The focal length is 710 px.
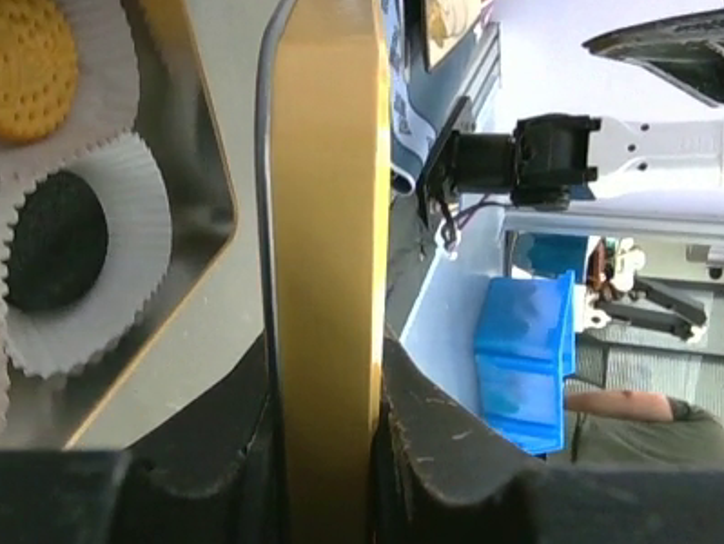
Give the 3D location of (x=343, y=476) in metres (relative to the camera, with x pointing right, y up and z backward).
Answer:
(-0.002, -0.025, -0.088)

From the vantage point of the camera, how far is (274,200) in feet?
0.24

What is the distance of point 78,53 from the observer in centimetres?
22.3

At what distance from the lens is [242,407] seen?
94mm

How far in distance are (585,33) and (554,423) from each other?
1.729 ft

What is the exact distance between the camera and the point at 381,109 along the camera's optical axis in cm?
7.0

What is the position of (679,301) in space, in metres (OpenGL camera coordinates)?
(0.709, -0.065, -1.625)

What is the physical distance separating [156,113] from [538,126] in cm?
50.0

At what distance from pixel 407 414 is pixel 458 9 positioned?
25.08 inches

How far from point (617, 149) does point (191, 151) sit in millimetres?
496

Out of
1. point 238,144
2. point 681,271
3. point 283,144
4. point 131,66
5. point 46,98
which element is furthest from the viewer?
point 681,271

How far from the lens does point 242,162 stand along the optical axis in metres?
0.36

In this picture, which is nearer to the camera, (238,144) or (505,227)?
(238,144)

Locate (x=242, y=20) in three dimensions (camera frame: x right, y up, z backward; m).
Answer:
(-0.060, 0.125, -0.344)

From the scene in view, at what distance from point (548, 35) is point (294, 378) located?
37.73 inches

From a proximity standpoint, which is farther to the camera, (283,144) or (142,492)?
(283,144)

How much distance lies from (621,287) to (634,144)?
107.1 centimetres

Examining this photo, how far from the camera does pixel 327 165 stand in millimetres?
72

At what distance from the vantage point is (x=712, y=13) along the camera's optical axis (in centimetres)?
22.8

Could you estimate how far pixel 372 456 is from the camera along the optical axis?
0.08m

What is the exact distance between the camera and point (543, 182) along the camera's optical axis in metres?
0.67

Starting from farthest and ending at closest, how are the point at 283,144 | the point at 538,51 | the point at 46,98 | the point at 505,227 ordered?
the point at 505,227 > the point at 538,51 > the point at 46,98 > the point at 283,144

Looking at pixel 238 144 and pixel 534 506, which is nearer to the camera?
pixel 534 506
